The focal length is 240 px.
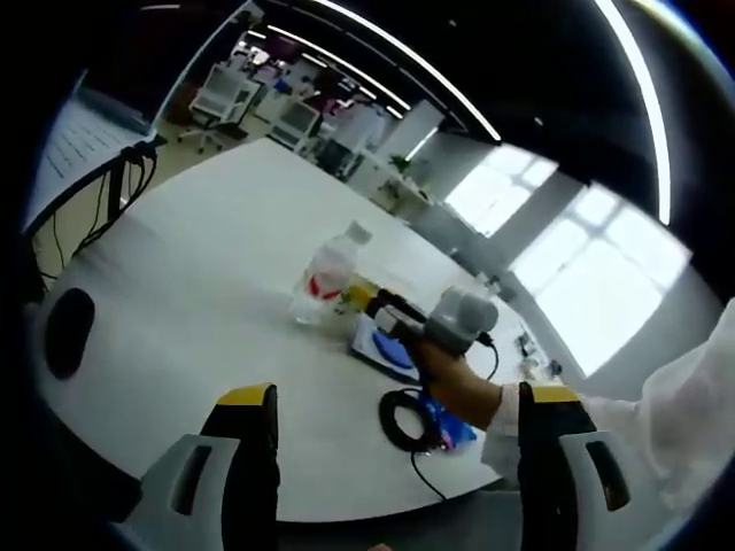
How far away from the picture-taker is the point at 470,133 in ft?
15.74

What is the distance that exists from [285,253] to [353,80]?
3.32m

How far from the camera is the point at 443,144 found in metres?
5.49

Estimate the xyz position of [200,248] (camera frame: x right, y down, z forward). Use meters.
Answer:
(-0.294, -0.054, 0.288)

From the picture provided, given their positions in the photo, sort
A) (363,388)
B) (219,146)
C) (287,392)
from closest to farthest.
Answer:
(287,392) < (363,388) < (219,146)

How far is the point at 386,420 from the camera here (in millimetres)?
313

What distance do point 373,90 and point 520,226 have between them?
15.155ft

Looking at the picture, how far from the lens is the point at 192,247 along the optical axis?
0.28 metres

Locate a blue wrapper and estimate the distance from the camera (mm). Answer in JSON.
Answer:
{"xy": [450, 427], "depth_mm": 367}

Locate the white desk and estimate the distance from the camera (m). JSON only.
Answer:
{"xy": [208, 264], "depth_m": 0.284}

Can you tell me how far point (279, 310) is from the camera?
0.34 meters

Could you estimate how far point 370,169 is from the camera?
2961 millimetres

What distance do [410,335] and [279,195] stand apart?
1.706ft

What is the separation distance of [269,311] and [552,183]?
12.664 ft

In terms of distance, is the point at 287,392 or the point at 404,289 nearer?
the point at 287,392

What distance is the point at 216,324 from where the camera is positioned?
0.792ft

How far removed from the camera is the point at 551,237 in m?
2.60

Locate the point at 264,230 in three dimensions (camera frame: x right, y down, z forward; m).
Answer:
(-0.254, -0.108, 0.435)

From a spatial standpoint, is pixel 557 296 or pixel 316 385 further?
pixel 557 296
